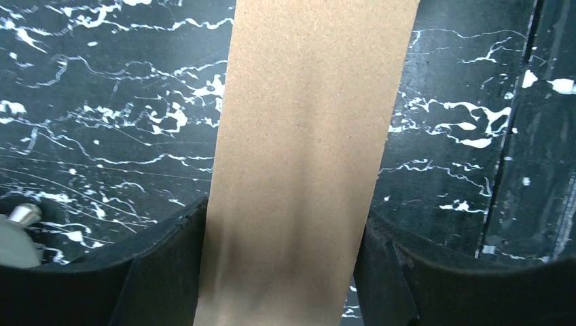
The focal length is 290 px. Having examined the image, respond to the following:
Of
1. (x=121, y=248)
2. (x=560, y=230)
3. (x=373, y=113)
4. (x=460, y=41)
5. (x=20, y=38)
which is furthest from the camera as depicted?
(x=20, y=38)

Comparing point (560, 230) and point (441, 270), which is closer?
point (441, 270)

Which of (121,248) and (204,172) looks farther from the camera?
(204,172)

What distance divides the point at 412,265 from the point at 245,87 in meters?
0.079

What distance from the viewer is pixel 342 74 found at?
104 mm

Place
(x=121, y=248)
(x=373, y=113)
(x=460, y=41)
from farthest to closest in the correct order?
(x=460, y=41)
(x=373, y=113)
(x=121, y=248)

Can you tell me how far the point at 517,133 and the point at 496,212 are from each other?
0.078 meters

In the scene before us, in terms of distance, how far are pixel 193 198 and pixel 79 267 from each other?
26.9cm

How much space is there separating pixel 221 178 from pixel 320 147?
4.0cm

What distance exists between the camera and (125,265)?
7.0cm

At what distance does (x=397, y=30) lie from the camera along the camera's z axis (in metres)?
0.099

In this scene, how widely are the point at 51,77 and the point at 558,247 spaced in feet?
1.796

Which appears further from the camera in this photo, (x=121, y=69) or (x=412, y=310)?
(x=121, y=69)

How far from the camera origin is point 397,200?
29.3cm

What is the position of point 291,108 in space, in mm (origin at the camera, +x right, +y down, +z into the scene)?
(3, -21, 107)

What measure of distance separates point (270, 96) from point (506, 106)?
0.860 ft

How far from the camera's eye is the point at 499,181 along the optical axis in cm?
27.9

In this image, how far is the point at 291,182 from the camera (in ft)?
0.369

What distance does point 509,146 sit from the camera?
0.892ft

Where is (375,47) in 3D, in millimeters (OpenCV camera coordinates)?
(32, -41, 101)

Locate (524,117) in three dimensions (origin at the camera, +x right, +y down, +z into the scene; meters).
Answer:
(0.222, -0.044, 0.266)

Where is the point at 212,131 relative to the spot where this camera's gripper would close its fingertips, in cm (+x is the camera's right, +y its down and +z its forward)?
(-6.9, -5.3, 15.2)

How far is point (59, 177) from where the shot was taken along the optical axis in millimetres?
335

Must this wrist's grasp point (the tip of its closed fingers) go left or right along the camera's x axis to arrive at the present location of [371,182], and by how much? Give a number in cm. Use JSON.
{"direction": "right", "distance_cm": 3.5}

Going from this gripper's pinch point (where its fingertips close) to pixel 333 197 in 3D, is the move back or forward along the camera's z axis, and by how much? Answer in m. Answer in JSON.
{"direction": "back", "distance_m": 0.037}

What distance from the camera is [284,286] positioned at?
120mm

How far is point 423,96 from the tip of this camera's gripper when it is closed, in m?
0.198
